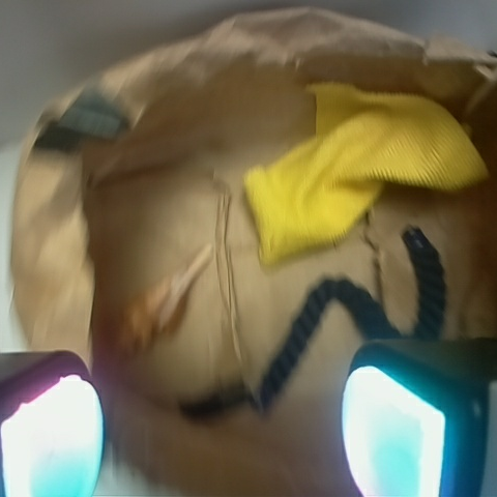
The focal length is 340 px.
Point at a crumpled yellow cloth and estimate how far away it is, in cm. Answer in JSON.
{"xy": [360, 176], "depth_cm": 18.9}
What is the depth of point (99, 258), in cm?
21.8
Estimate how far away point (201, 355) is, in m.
0.214
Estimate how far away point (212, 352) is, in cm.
21.3
